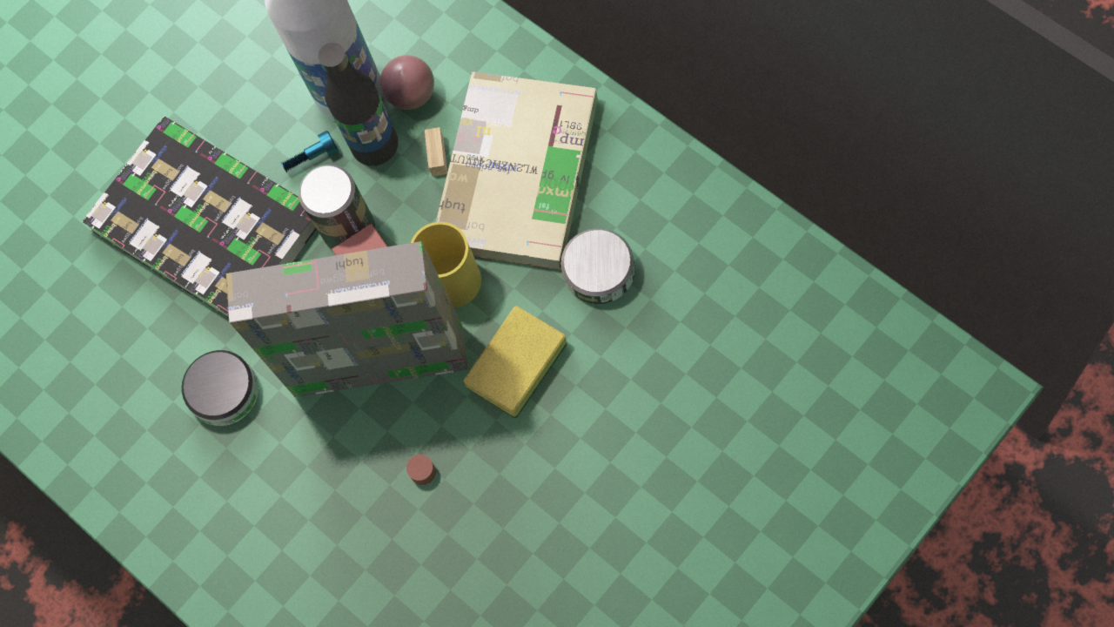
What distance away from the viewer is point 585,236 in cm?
196.9

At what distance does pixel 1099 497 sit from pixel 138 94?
1488 mm

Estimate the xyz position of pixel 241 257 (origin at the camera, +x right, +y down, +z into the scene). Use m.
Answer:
(-0.377, -0.067, 2.012)

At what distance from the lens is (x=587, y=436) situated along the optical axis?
75.77 inches

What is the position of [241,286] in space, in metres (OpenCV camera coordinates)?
(-0.326, -0.028, 1.737)

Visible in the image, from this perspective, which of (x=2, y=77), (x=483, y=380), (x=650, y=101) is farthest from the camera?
(x=650, y=101)

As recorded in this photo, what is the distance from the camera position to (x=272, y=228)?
2.02m

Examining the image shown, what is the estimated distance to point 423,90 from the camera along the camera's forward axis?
2042 mm

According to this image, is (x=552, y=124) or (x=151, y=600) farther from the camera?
(x=151, y=600)

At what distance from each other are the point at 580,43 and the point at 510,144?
0.57 meters

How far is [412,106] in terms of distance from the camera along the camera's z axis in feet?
6.74

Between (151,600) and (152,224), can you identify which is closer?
(152,224)

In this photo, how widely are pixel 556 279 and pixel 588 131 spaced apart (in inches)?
7.45

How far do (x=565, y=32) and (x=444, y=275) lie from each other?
0.77 metres

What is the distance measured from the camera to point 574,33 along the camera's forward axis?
2.53 m

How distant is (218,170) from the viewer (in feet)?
6.74

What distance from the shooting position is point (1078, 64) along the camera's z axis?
1617 mm
